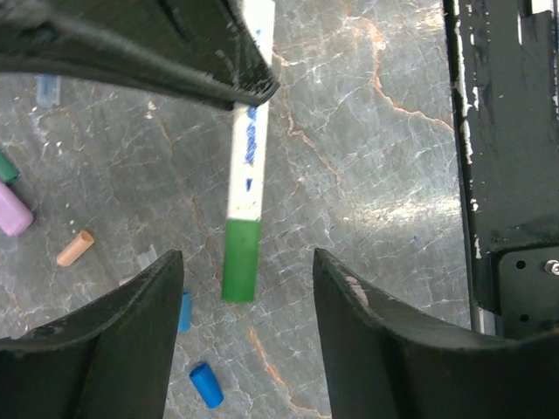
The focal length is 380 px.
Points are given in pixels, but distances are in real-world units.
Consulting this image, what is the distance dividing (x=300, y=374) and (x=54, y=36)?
284 millimetres

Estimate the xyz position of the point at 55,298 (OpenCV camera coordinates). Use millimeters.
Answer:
(-183, 72, 293)

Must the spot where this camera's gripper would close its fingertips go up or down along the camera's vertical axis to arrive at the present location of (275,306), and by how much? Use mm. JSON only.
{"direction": "down", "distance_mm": 56}

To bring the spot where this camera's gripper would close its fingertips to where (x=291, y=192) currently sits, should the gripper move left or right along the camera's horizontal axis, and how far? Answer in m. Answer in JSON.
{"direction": "right", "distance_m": 0.021}

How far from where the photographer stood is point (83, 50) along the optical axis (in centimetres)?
9.2

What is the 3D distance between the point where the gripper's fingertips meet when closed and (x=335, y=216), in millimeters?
142

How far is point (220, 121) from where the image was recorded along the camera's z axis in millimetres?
270

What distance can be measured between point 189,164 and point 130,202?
0.055 m

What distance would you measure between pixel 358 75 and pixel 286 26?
0.197ft

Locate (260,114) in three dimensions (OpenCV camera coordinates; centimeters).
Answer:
(-0.7, -3.5, 14.0)

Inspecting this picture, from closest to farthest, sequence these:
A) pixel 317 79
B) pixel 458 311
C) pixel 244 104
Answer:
pixel 244 104 < pixel 317 79 < pixel 458 311

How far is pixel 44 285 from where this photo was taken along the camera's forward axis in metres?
0.292

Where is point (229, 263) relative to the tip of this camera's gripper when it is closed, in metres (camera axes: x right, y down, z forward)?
(-0.006, 0.000, -0.012)

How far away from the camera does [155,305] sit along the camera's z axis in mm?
102

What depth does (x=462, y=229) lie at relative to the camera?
0.280m

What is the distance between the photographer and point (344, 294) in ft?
0.325

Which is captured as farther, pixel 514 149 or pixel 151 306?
pixel 514 149

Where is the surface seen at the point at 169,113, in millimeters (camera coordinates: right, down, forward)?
(-80, -70, 270)

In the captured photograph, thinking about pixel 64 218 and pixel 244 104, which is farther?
pixel 64 218

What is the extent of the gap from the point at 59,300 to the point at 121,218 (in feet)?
0.293

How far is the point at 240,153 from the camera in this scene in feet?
0.452

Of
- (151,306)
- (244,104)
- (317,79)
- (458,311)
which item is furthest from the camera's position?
(458,311)

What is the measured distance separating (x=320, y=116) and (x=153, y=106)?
121 mm

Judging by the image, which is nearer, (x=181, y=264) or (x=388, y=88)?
(x=181, y=264)

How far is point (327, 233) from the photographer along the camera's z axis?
0.281 m

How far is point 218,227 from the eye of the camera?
0.925ft

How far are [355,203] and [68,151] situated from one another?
21.9cm
